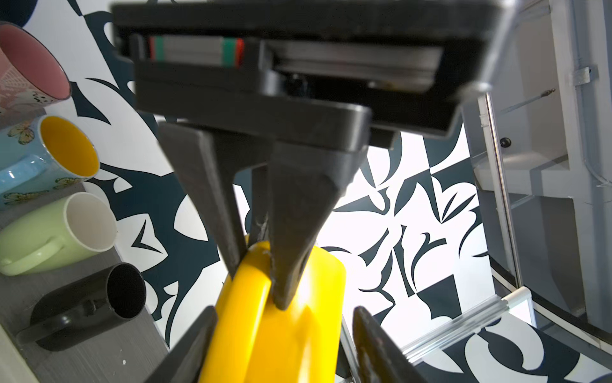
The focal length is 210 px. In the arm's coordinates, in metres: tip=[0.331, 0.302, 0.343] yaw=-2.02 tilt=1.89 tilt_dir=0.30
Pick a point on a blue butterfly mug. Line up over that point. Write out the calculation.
Blue butterfly mug: pixel (47, 153)
Spot straight below the gripper: (276, 323)
Gap right in the image ~ -0.254 m
Gap up in the image ~ 0.122 m
Image right, in the arm's axes = (cos(yaw), sin(yaw)) = (cos(-2.02), sin(-2.02)) = (-0.434, -0.901)
Image up, in the arm's axes = (-sin(yaw), cos(yaw)) = (0.901, -0.434)
Move = gap right * image right + gap up * image up = -0.254 * (-0.434, -0.901) + 0.122 * (0.901, -0.434) = (0.220, 0.176) m
Goal = tip + move = (0.331, 0.302) + (0.220, 0.176) = (0.551, 0.478) m
Length of the move = sqrt(0.220**2 + 0.176**2) = 0.282 m
Lined up before the move (within 0.02 m)? 0.282 >= 0.02, so no
